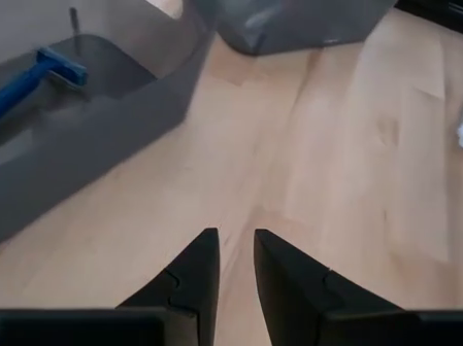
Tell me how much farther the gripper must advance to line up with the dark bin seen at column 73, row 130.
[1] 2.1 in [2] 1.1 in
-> [1]
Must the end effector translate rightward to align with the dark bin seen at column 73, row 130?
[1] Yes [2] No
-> [2]
